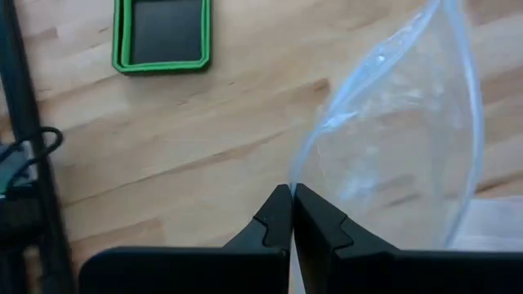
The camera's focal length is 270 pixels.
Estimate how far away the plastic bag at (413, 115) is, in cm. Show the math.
True size ~ 16.5 cm
Endpoints: (346, 80), (482, 152)
Size in the image = sqrt((482 - 346)**2 + (152 - 80)**2) = 154 px
Distance from the camera = focal length * true size / size in the image = 270 * 16.5 / 154 = 28.9 cm
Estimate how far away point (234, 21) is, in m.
0.317
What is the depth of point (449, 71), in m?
0.295
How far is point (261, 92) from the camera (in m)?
0.305
